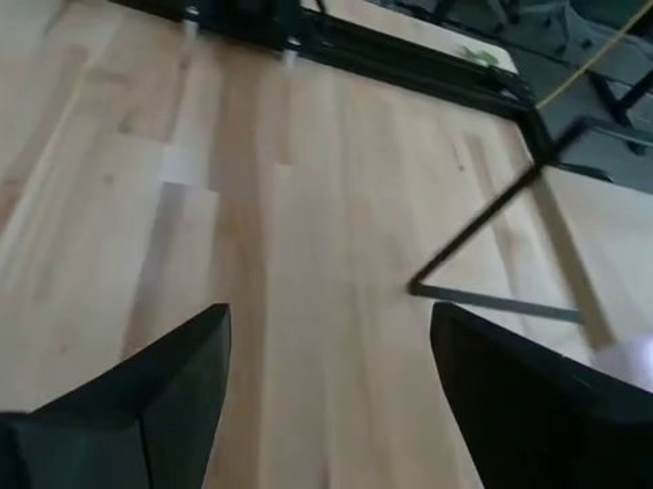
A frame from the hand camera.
### point (354, 227) or point (65, 376) nearer to camera
The closer one is point (65, 376).

### Check the photo: how much farther is point (480, 182) than point (378, 253)? A rough figure will do.
Point (480, 182) is 11 cm farther back.

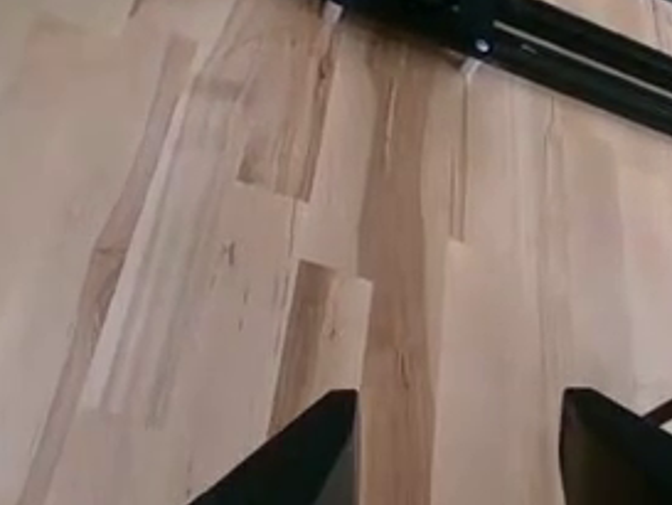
### point (660, 89) or point (616, 385) nearer to camera
The closer one is point (616, 385).

### Check the photo: how much farther is point (653, 222) than point (89, 481)? A rough figure will do.
Point (653, 222) is 22 cm farther back.

